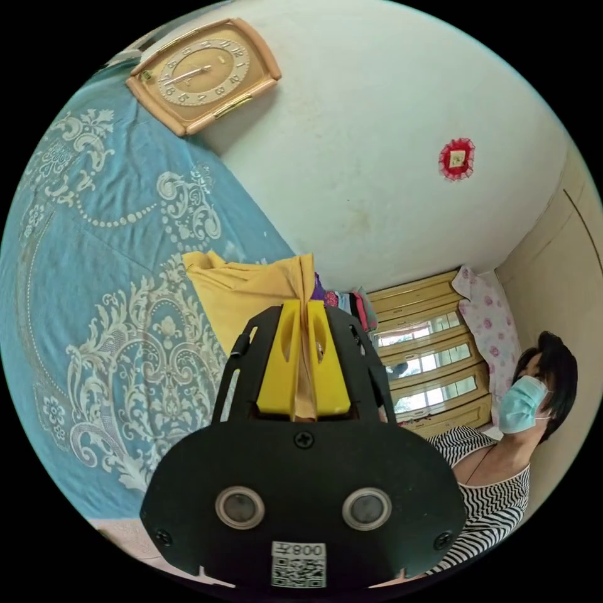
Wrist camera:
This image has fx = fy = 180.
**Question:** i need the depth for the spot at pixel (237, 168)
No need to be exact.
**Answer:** 62 cm

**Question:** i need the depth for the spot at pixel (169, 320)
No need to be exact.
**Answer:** 31 cm

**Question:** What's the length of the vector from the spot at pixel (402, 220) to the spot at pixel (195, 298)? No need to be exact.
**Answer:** 130 cm

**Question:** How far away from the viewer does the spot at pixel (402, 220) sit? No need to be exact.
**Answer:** 104 cm

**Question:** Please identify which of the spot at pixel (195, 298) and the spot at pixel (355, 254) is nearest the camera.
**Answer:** the spot at pixel (195, 298)

